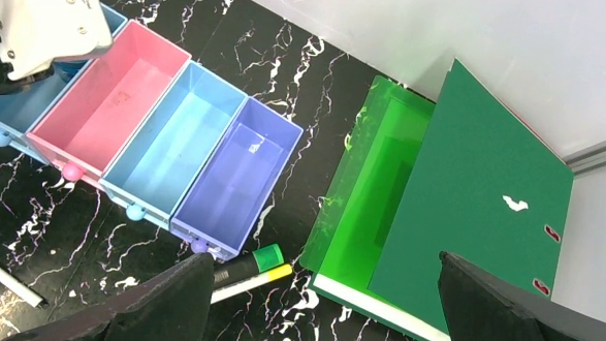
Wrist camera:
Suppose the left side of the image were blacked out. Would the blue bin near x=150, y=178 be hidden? Yes
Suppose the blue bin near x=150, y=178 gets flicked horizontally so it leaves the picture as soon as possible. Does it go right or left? Left
